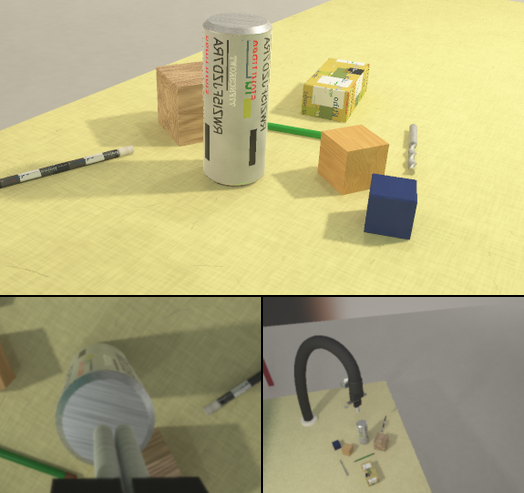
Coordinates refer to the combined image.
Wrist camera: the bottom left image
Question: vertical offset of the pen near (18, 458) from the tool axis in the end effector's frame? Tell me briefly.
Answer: Looks like 9.5 centimeters down.

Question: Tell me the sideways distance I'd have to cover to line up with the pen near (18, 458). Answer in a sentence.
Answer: It's 6.8 centimeters to the left.

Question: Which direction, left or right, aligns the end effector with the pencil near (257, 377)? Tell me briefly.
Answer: Right, judging by the image.

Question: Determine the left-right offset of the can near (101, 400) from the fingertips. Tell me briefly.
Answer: Just about 0.1 centimeters to the left.

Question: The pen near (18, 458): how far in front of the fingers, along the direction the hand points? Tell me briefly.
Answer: Estimated 18.7 centimeters.

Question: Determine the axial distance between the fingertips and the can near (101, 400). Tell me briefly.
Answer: 6.2 centimeters.

